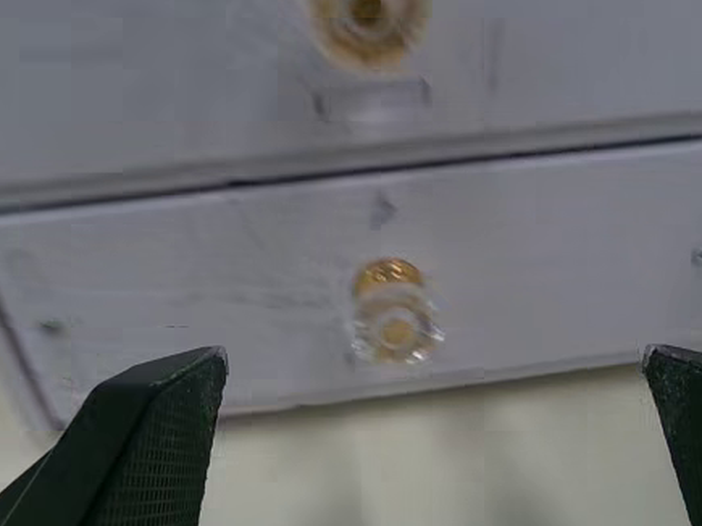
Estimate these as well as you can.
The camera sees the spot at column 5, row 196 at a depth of 4 inches.
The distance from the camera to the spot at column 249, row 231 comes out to 5 inches.
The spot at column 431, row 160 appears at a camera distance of 5 inches.
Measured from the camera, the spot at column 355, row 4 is 4 inches away.
